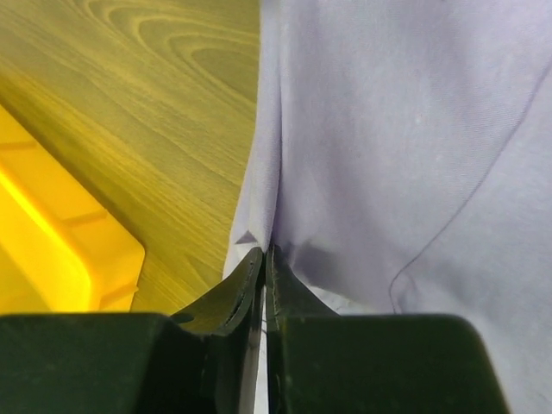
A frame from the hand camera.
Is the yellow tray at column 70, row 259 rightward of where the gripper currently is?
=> No.
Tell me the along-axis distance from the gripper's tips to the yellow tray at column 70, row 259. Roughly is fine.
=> The yellow tray at column 70, row 259: 5 centimetres.
